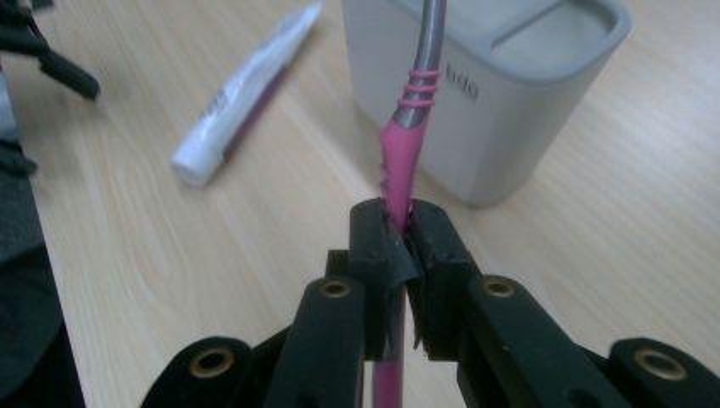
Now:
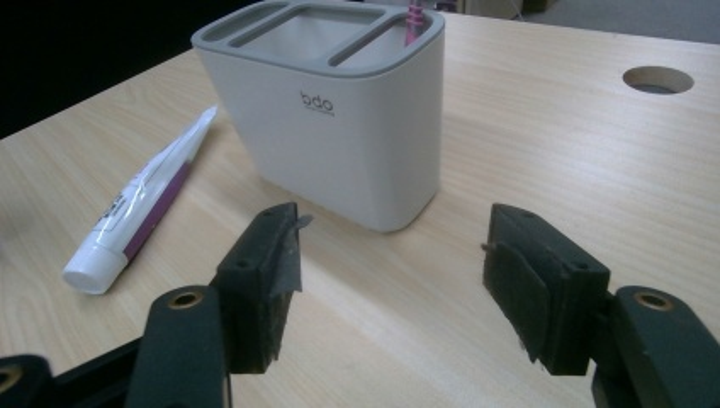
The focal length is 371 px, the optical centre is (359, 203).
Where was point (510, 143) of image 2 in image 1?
[618, 142]
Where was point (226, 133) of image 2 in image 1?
[324, 37]
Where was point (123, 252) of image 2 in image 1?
[221, 153]
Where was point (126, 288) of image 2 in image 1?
[220, 185]
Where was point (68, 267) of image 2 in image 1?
[176, 158]
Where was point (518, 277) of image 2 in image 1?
on the gripper
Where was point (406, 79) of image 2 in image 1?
[566, 90]
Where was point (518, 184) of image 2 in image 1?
[612, 192]
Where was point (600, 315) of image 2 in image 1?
on the gripper
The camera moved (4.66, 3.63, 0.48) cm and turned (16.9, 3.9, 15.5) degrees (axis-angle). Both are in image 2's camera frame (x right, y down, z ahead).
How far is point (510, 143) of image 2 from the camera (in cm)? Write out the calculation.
In image 1: (618, 142)
Lens distortion: small
With the camera's turn undone = (618, 142) rotated by (-16.9, -3.9, -15.5) degrees = (566, 192)
Parallax in x = 566 - 510 = 56 px
Pixels from centre = 566 - 359 = 207 px
Depth = (focal length * move right - pixels from centre * move ahead) / parallax = (371 * 4.66 - 207 * 0.48) / 56 = (1728.86 - 99.36) / 56 = 1629.5 / 56 = 29.1 cm
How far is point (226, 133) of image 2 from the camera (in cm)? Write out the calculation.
In image 1: (324, 37)
Lens distortion: small
With the camera's turn undone = (324, 37) rotated by (-16.9, -3.9, -15.5) degrees = (276, 171)
Parallax in x = 276 - 226 = 50 px
Pixels from centre = 276 - 359 = -83 px
Depth = (focal length * move right - pixels from centre * move ahead) / parallax = (371 * 4.66 - (-83) * 0.48) / 50 = (1728.86 - (-39.84)) / 50 = 1768.7 / 50 = 35.4 cm
